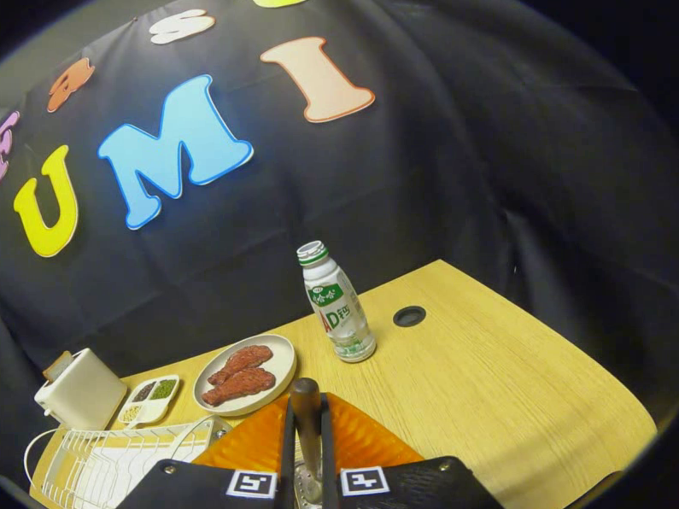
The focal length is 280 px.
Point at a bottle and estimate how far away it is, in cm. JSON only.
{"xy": [337, 301], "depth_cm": 32.9}
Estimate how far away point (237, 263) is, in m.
0.567
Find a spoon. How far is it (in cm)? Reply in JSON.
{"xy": [307, 433], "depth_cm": 11.9}
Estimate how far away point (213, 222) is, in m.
0.536
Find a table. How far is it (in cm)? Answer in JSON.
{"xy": [506, 394], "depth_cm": 20.9}
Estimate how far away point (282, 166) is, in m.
0.506
